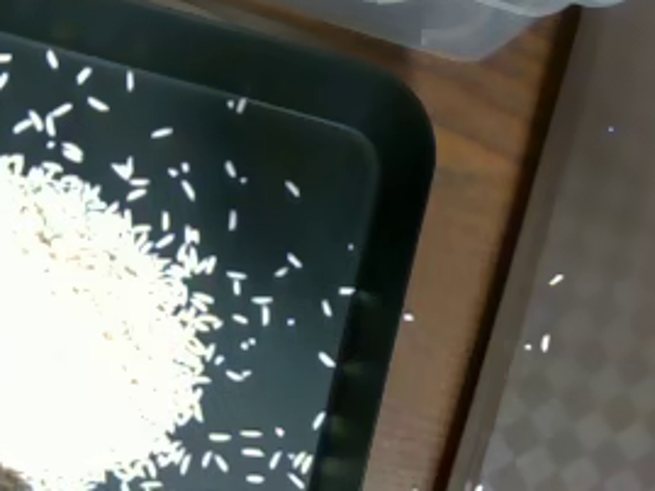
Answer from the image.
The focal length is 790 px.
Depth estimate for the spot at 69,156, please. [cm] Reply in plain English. Seen from the camera, the spot at 69,156 lies at a depth of 26.7cm.
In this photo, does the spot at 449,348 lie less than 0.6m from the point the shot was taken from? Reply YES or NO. YES
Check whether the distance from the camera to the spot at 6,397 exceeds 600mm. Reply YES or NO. NO
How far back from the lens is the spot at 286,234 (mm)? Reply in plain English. Looking through the camera, the spot at 286,234 is about 274mm away.
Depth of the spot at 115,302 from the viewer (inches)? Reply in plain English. The spot at 115,302 is at a depth of 10.4in.
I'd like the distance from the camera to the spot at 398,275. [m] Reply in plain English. The depth of the spot at 398,275 is 0.259m.
